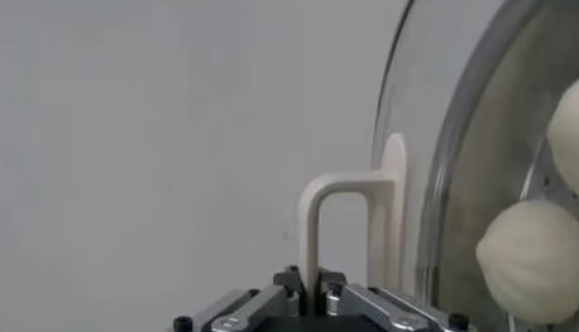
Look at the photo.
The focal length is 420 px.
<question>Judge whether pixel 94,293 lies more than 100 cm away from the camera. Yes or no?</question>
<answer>no</answer>
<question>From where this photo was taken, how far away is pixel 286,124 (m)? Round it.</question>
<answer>0.54 m</answer>
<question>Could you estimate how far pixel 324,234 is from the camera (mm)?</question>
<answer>556 mm</answer>
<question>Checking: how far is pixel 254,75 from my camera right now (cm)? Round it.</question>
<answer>53 cm</answer>
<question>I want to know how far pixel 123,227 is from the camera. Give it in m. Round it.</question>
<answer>0.54 m</answer>
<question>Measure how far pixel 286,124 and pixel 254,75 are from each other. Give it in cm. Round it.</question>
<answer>7 cm</answer>
